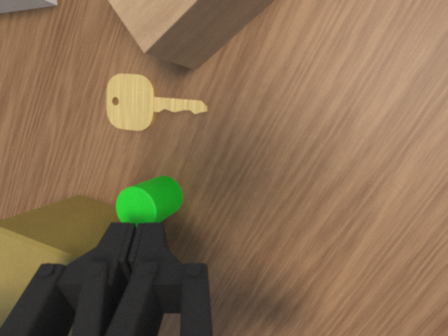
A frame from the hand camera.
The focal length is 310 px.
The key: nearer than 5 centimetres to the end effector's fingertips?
No.
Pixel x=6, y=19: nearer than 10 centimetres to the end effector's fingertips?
No.
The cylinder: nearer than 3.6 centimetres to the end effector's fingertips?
Yes.
